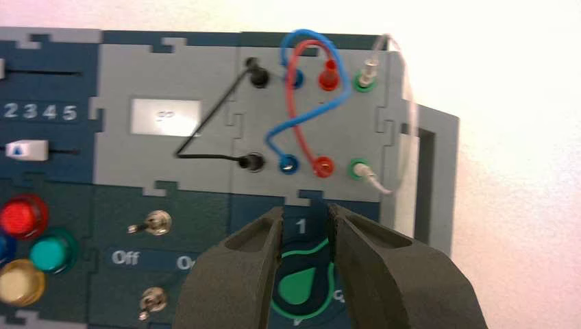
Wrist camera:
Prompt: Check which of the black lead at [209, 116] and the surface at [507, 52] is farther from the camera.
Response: the surface at [507, 52]

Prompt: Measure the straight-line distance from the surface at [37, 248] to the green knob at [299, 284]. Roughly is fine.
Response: 18 cm

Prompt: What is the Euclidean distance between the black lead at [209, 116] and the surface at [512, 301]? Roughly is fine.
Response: 30 cm

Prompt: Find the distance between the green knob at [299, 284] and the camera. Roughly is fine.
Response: 17 cm

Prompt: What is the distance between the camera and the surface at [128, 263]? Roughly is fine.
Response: 20 cm

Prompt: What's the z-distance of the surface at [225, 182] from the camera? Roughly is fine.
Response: 20 cm

